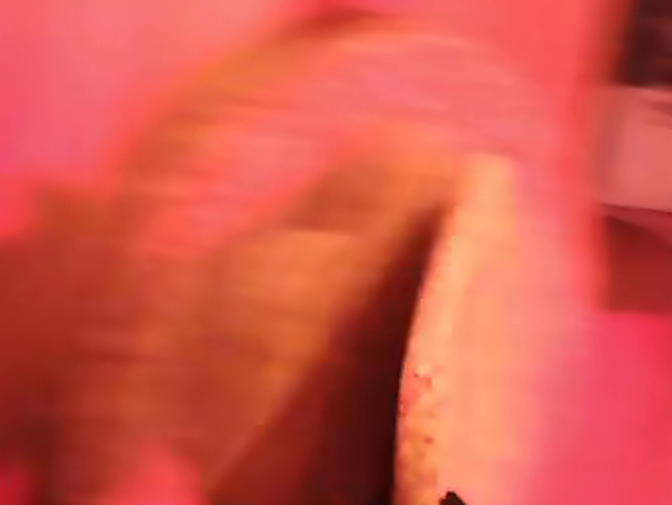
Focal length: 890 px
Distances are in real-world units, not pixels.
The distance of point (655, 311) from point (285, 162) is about 288 mm.
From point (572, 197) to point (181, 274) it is 206 mm.
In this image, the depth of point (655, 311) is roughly 423 mm.
